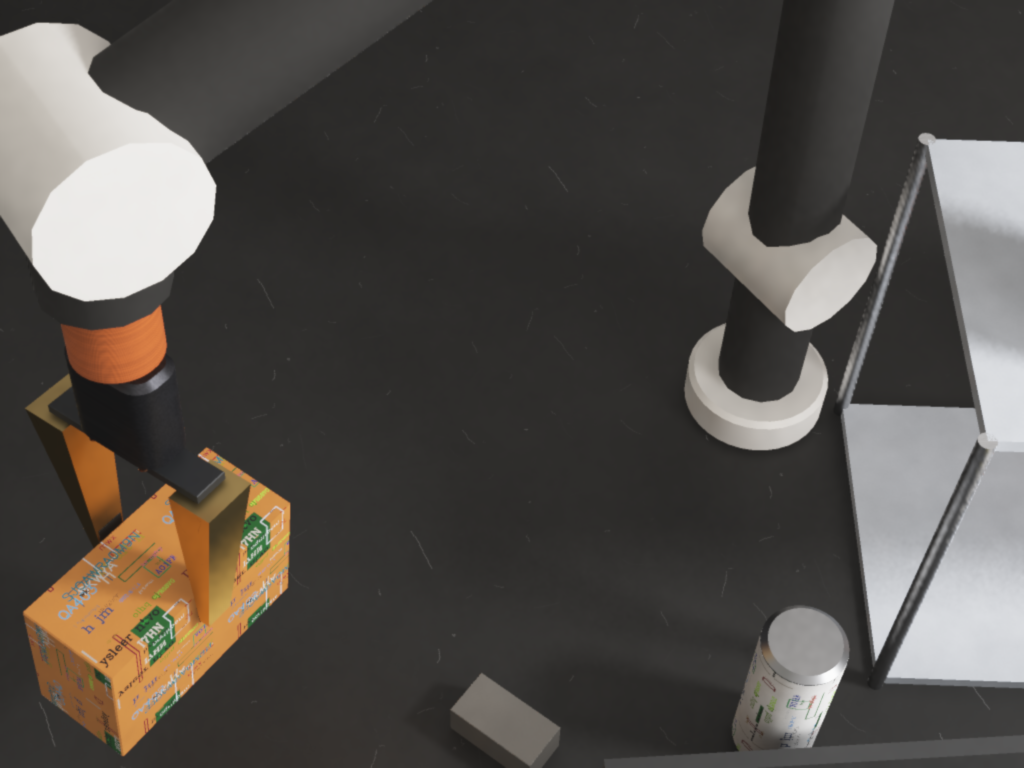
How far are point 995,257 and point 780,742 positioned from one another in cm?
32.7

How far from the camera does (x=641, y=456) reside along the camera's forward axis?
3.681 ft

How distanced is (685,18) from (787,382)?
19.38 inches

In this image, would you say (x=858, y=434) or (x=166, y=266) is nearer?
(x=166, y=266)

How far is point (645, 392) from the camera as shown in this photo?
3.804ft

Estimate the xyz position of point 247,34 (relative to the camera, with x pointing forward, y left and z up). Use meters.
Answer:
(0.602, 0.108, 0.142)

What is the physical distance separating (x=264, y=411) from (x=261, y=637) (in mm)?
195

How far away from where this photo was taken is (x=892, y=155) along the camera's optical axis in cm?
132.7

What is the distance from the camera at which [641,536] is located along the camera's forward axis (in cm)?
107.9

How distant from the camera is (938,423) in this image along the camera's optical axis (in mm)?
1134

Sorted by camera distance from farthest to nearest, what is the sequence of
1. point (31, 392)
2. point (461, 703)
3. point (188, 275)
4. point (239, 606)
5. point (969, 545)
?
point (188, 275)
point (31, 392)
point (969, 545)
point (461, 703)
point (239, 606)

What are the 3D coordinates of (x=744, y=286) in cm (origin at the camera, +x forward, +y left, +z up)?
(103.4, -16.3, 6.8)

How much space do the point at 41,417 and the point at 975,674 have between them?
633 millimetres

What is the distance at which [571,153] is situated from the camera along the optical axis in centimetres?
132.2

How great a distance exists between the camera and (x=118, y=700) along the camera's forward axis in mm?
798

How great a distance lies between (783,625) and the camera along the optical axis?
34.85 inches

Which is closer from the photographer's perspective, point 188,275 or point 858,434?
point 858,434
